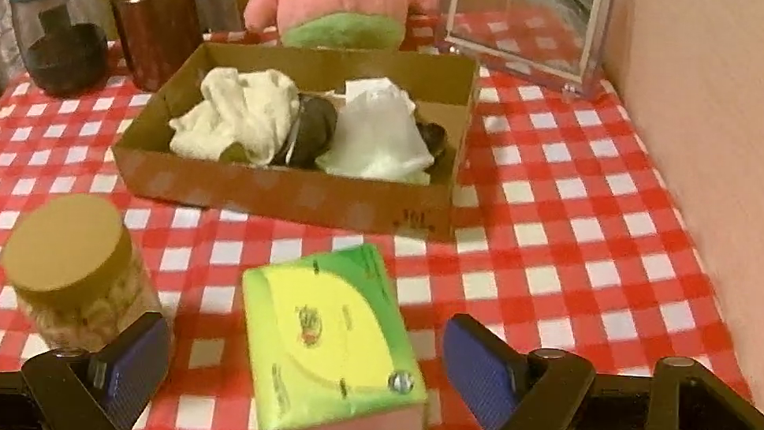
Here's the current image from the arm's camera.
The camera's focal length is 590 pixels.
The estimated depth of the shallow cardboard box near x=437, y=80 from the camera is 634 mm.
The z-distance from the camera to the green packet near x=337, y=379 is 322 mm.
